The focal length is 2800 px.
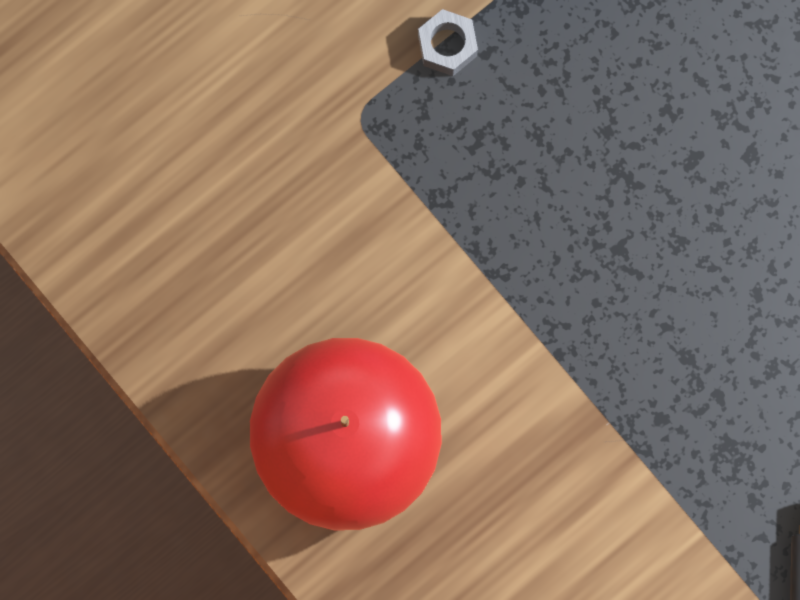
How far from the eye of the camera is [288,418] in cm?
92.1

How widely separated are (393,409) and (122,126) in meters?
0.15

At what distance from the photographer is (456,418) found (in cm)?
97.7

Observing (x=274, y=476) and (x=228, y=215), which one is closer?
(x=274, y=476)

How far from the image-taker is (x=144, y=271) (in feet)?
3.23

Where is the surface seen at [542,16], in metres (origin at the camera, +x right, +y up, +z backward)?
(0.051, 0.101, -1.001)

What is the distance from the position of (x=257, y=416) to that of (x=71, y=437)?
0.71 meters

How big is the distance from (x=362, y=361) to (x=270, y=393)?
1.29 inches

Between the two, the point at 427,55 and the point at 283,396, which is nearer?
the point at 283,396

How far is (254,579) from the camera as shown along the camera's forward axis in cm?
161.7

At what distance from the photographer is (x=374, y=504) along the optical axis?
0.93 metres

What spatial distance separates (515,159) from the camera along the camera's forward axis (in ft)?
3.26

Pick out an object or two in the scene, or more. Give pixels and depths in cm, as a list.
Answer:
- nut (455, 25): 99.2 cm

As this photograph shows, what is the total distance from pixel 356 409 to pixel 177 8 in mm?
175

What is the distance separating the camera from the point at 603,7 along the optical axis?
1002 millimetres

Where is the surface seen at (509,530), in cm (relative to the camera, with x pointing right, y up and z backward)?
(3.8, -8.0, -97.1)

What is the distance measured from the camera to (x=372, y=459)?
91.7 centimetres
